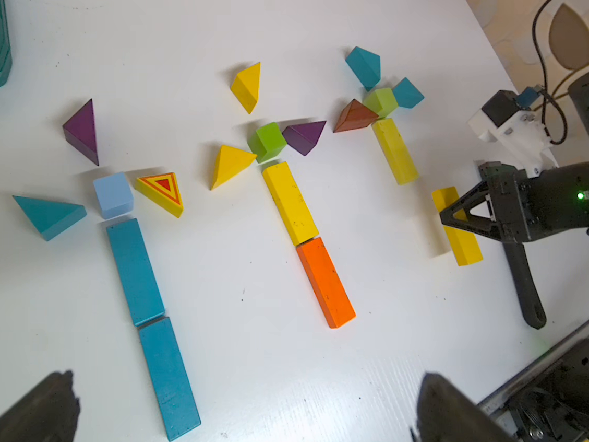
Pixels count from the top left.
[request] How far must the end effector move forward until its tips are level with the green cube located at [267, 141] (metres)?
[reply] 0.319 m
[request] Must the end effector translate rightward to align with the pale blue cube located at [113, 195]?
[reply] No
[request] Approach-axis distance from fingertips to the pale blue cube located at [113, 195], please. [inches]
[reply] 8.9 in
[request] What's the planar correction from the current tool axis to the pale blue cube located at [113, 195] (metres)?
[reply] Left: 0.123 m; down: 0.060 m
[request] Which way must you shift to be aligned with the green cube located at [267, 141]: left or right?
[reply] Right
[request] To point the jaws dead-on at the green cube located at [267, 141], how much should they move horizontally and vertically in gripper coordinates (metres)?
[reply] Right: 0.024 m; down: 0.042 m
